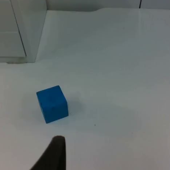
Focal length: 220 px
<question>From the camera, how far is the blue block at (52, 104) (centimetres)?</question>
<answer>Estimated at 41.8 centimetres.</answer>
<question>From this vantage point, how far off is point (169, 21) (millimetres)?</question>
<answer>Its depth is about 688 millimetres.</answer>
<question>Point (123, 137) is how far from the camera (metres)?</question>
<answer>It's 0.430 metres away.</answer>
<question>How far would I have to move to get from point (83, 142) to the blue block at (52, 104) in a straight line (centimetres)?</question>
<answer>That's roughly 9.3 centimetres.</answer>
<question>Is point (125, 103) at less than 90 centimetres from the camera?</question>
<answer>Yep.</answer>
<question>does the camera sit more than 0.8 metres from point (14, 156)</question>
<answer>Nope.</answer>
